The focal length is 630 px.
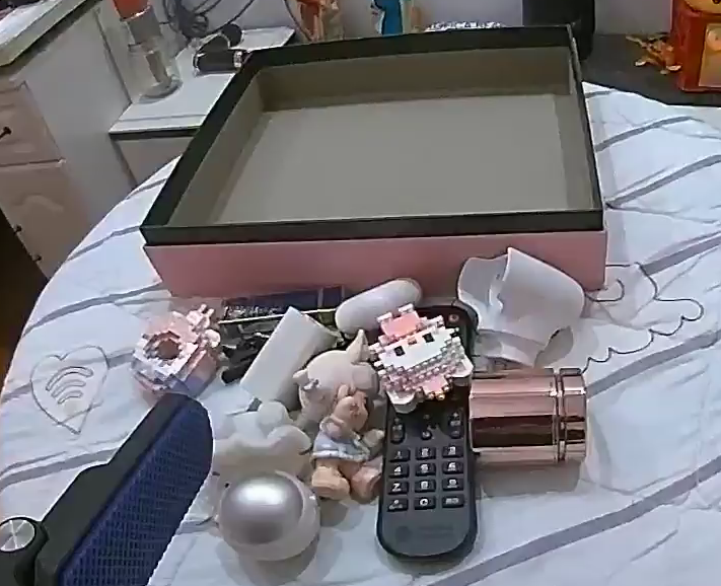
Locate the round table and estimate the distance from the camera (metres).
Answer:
(683, 544), 0.235 metres

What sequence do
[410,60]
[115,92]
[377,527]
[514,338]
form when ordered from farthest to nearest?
[115,92]
[410,60]
[514,338]
[377,527]

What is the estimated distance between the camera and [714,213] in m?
0.36

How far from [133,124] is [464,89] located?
3.020ft

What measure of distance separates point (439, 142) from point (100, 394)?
0.30 m

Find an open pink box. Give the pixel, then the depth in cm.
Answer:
(378, 262), 35.6 cm

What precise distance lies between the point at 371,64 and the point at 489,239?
254 millimetres

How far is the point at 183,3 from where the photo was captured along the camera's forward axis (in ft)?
4.46

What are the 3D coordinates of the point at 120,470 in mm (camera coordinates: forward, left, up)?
(92, 39, -28)

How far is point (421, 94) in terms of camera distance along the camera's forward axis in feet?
1.69

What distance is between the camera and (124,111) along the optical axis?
125.6 cm

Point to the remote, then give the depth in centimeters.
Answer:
(428, 473), 28.3 centimeters

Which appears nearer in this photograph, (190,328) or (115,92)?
(190,328)

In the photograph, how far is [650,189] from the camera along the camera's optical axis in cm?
38.5

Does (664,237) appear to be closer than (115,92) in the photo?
Yes

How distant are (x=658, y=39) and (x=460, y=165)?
94.9 cm

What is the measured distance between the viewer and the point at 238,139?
50.6cm

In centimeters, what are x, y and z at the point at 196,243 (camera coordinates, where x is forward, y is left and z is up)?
(37.7, 10.2, 2.8)

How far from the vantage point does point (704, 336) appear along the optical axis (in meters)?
0.30

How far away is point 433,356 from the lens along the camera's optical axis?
296 millimetres
